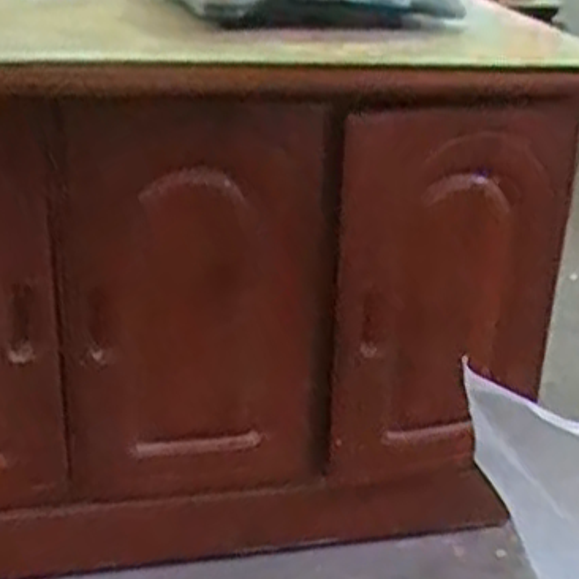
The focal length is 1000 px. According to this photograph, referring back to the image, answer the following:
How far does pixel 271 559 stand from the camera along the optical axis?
4.580ft

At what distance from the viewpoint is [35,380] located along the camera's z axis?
1.283 m

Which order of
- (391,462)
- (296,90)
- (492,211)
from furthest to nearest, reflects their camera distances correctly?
(391,462), (492,211), (296,90)

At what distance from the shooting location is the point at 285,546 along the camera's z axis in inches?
55.05

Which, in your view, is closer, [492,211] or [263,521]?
[492,211]

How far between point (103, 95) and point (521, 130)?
0.491 m

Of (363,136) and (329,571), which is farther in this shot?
(329,571)

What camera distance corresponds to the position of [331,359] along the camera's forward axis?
1.285 metres

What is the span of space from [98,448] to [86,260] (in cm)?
27.8

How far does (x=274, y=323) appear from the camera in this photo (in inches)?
52.68

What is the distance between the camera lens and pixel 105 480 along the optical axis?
1.316m

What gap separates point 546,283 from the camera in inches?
50.48

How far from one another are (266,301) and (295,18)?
358 millimetres

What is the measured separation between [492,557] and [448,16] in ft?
2.439

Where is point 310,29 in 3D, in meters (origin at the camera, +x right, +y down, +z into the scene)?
(0.026, -0.306, 1.205)

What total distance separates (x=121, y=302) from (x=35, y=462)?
0.800 feet

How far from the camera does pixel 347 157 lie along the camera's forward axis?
1168mm

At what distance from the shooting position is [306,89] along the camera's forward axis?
3.638 feet

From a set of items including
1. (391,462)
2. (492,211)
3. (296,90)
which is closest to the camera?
(296,90)

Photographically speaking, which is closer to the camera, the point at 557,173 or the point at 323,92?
the point at 323,92

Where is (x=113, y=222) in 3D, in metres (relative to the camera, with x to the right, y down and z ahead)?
(-0.199, -0.075, 1.156)

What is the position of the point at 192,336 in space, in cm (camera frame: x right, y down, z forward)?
(-12.7, 6.1, 131.6)

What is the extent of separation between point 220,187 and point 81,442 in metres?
0.387
